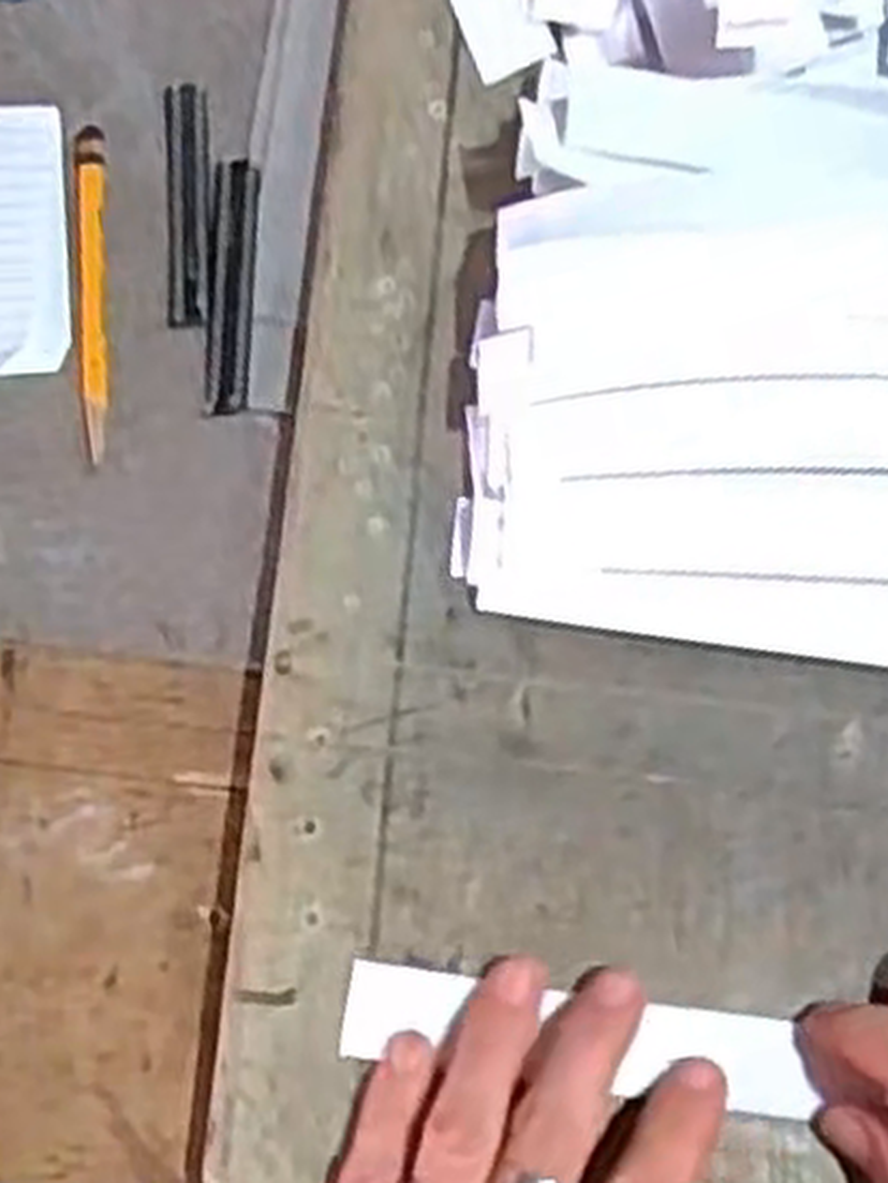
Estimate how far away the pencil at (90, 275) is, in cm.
52.6
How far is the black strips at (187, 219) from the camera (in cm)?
53.6
